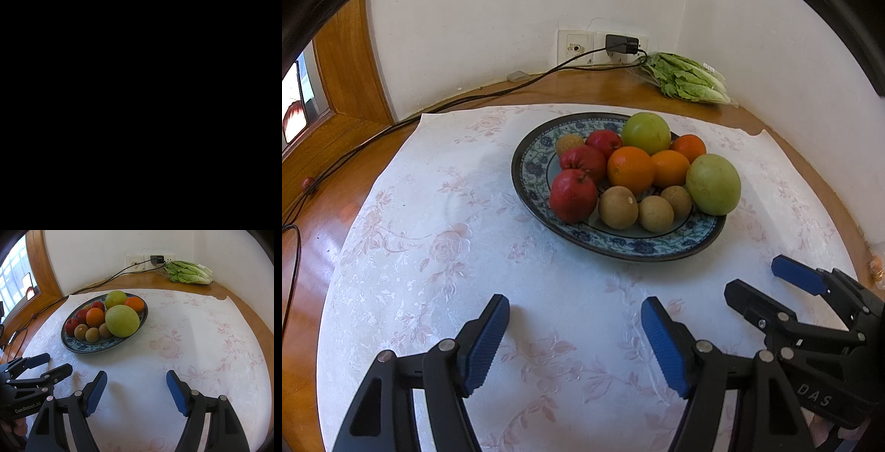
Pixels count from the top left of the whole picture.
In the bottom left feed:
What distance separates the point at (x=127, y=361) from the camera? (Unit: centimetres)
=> 14.3 cm
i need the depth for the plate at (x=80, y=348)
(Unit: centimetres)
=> 15.1 cm
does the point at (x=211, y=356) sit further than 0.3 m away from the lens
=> no
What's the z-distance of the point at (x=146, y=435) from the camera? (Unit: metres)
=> 0.082 m
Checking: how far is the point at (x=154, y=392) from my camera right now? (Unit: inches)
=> 4.5 in
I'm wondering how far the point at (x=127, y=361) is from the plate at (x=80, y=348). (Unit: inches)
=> 3.1 in
